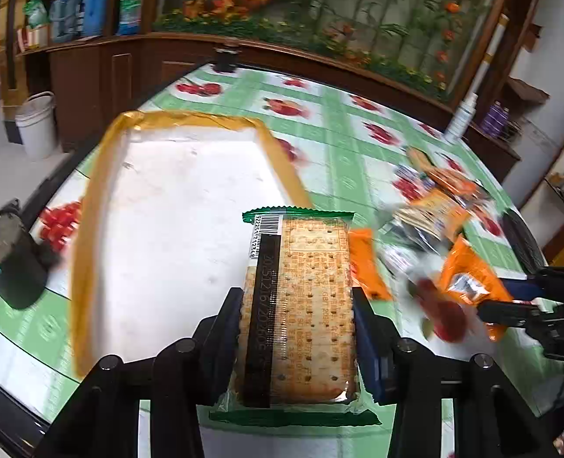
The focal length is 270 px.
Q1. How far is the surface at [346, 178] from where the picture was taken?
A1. Approx. 35.1 centimeters.

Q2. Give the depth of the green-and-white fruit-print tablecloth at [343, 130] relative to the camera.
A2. Approx. 46.6 centimeters.

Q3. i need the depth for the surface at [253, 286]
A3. Approx. 11.2 centimeters.

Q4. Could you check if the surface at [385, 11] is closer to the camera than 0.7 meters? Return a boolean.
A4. False

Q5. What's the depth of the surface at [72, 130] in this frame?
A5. Approx. 119.4 centimeters.

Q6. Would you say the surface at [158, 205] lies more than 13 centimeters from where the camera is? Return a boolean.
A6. True

